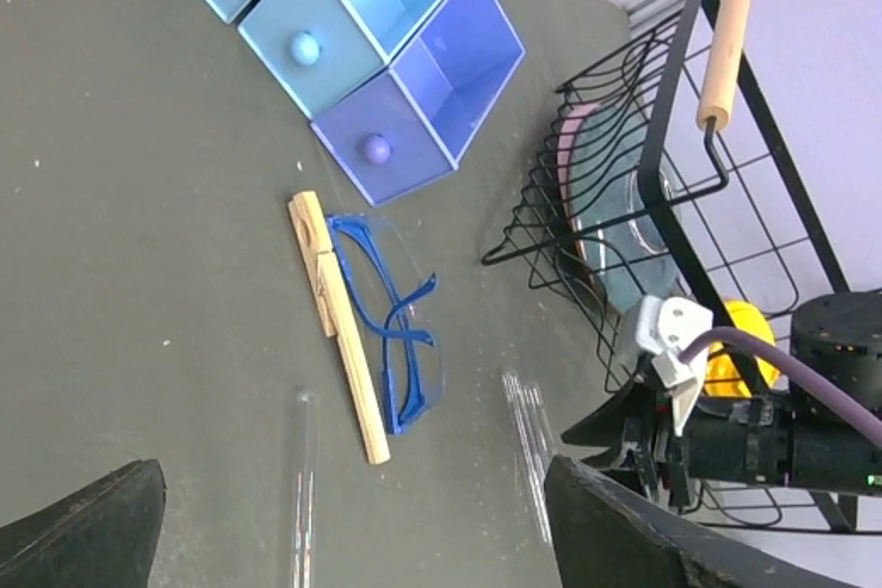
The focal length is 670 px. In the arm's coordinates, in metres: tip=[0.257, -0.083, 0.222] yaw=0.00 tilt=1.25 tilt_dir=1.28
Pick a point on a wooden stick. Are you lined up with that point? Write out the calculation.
Wooden stick: pixel (721, 75)
Spot straight below the gripper: (64, 525)
Offset right in the image ≈ 0.303 m
Offset up in the image ≈ 0.278 m
Image right, in the arm's axes = (cos(yaw), sin(yaw)) = (cos(0.00), sin(0.00)) = (1.000, 0.000)
Image up, in the arm's axes = (-sin(yaw), cos(yaw)) = (0.000, 1.000)
Move = offset right × image right + offset up × image up = 0.303 × (1.000, 0.000) + 0.278 × (0.000, 1.000) = (0.303, 0.278) m
New position = tip + move = (0.257, -0.083) + (0.303, 0.278) = (0.560, 0.195) m
Length of the move = √(0.303² + 0.278²) = 0.411 m
Lined up (within 0.02 m)? 0.411 ≥ 0.02, so no
